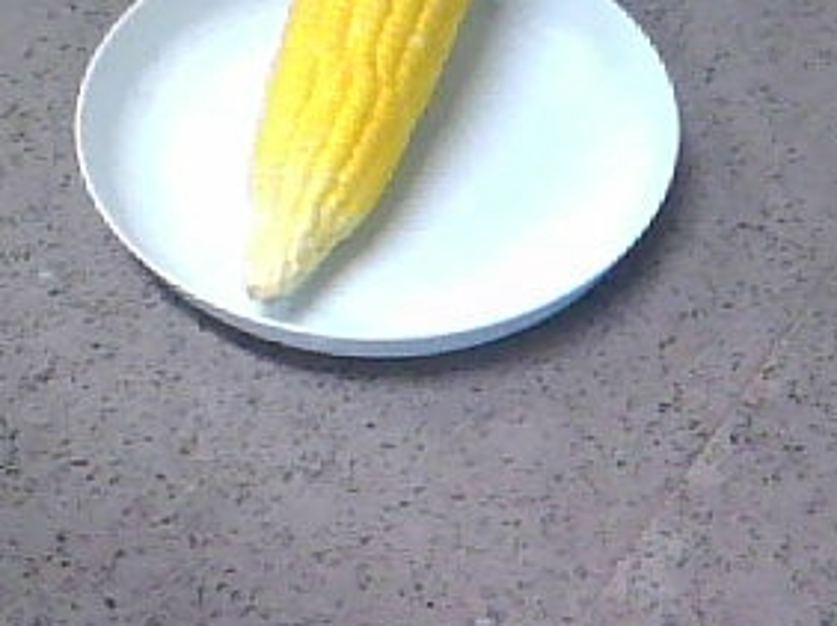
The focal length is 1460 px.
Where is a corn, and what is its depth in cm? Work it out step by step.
Pixel: (378, 28)
Opposite edges: (288, 21), (437, 80)
Size in pixels = √((437 − 288)² + (80 − 21)²) = 160 px
Physical size ≈ 4.7 cm
Depth = focal length × physical size / size in pixels = 1460 × 4.7 / 160 = 42.9 cm
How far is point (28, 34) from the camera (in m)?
0.491
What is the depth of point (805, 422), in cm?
41.6
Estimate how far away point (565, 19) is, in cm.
49.0
